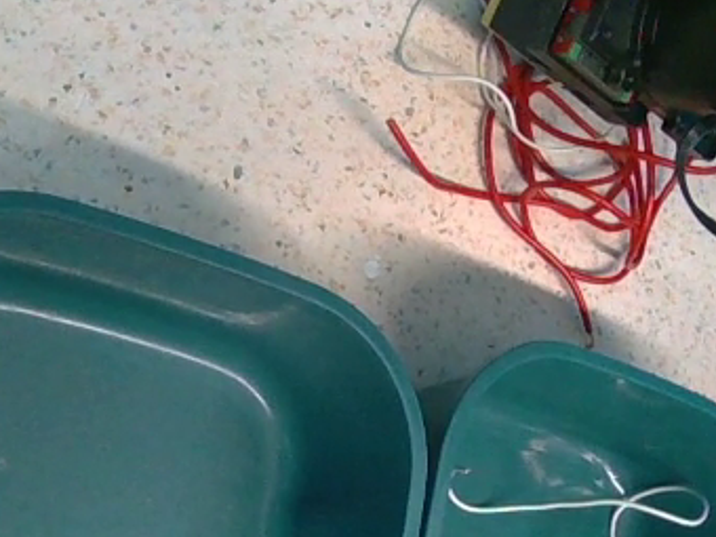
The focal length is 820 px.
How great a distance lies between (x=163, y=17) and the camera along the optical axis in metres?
0.294

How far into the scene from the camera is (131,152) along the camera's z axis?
27.8 centimetres

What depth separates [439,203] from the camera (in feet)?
1.127

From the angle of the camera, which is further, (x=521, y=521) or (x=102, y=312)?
(x=521, y=521)

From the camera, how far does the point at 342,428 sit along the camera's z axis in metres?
0.260

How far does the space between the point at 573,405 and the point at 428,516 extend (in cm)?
10.8

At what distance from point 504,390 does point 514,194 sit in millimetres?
94

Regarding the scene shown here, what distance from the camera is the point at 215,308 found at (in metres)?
0.247

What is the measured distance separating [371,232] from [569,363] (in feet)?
0.303

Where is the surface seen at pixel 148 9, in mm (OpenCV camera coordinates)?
(-74, -91, 292)

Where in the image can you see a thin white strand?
[460, 76]

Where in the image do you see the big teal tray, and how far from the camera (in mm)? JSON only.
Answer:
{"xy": [76, 215], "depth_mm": 198}

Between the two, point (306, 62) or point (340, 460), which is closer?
point (340, 460)

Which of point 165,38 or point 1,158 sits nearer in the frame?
point 1,158

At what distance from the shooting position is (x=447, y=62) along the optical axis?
360 mm

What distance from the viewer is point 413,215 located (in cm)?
33.5

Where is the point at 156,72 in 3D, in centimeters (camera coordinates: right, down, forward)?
(-7.1, -6.8, 28.9)

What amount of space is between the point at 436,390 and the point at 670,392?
3.38 inches

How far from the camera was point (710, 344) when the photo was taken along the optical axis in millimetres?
417
